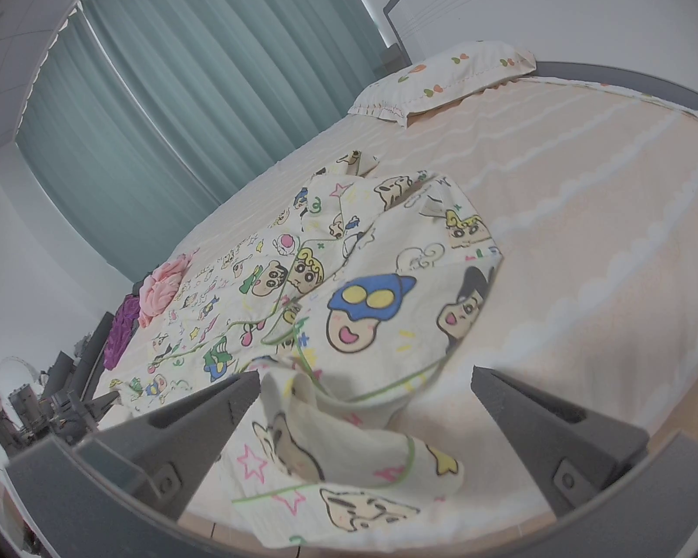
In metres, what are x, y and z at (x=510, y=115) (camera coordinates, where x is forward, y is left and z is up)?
(0.246, -0.251, 0.252)

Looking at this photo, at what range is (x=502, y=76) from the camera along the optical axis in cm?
32.9

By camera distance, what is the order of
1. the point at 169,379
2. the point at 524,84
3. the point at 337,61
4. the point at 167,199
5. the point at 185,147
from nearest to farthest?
the point at 169,379
the point at 524,84
the point at 337,61
the point at 185,147
the point at 167,199

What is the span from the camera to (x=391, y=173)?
295 millimetres

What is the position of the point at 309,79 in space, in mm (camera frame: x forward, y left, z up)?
(1136, 275, 1287)

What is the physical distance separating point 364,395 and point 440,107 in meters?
0.543

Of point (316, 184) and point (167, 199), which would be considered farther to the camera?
point (167, 199)

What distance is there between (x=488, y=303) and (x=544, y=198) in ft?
0.372

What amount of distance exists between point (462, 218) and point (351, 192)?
130 millimetres

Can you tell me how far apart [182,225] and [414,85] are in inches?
79.69

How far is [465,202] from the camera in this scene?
18.1 cm

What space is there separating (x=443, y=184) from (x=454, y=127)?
20.9cm

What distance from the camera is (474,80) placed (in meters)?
0.350

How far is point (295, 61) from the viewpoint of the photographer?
3.410 feet

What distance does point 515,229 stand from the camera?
14.1 cm

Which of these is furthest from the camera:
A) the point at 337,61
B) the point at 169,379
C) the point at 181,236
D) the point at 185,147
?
the point at 181,236

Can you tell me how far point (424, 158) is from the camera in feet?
0.909

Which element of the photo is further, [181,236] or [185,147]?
[181,236]

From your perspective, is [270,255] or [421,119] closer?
[270,255]

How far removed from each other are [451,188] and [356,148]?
1.235 feet

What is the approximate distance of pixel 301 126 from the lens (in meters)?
1.335

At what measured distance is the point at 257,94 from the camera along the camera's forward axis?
114.3 centimetres

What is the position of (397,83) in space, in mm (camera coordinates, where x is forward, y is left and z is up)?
(411, -112, 459)
